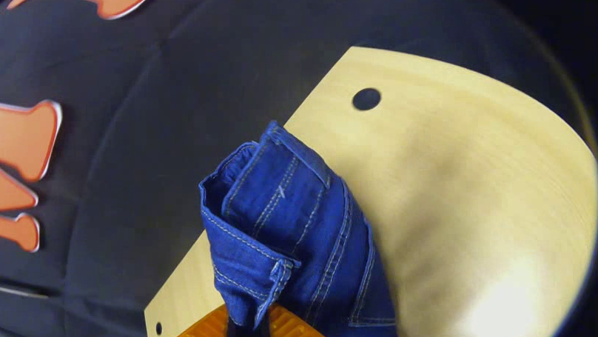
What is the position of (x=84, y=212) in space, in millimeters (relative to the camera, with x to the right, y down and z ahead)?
(-381, 75, 291)

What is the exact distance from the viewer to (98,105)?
236 millimetres

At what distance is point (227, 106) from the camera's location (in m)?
0.388

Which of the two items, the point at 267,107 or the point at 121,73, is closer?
the point at 121,73

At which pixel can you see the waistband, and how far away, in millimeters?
(277,228), 131 millimeters

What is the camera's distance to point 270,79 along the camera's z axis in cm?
41.7

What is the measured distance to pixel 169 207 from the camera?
1.368 feet

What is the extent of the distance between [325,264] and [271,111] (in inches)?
15.06

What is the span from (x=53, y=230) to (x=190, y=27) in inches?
19.05

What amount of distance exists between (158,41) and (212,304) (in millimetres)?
551

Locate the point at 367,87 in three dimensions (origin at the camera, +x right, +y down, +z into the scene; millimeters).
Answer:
(133, -172, 406)

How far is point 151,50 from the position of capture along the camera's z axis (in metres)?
0.250

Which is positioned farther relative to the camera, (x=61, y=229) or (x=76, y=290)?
(x=76, y=290)

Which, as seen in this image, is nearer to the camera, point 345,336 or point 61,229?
point 345,336

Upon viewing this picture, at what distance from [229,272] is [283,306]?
47 mm

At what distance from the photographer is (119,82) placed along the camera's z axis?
24.3 centimetres

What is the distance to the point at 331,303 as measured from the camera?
135 millimetres

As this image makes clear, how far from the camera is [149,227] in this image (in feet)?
1.336
